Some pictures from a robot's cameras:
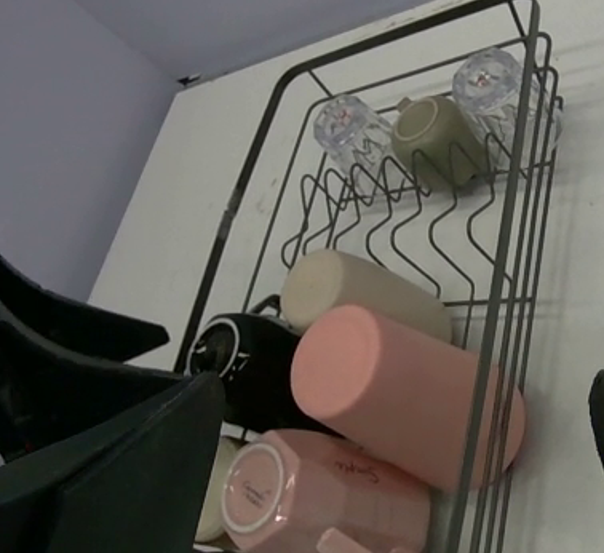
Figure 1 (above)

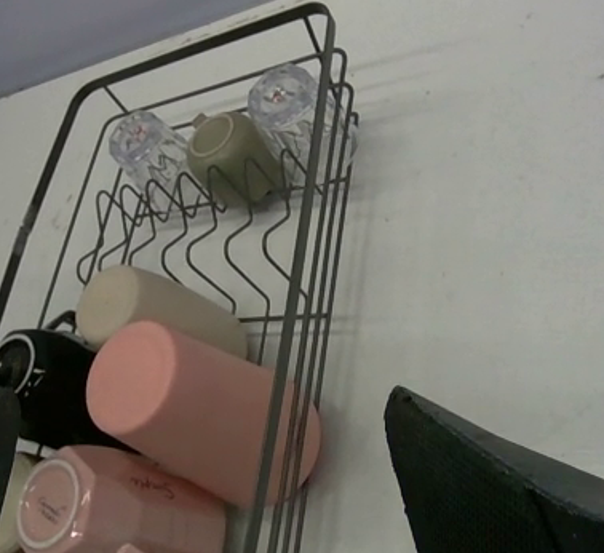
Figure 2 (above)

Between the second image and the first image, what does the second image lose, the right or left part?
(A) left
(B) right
A
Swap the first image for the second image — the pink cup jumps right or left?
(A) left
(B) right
A
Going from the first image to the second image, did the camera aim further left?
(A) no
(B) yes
A
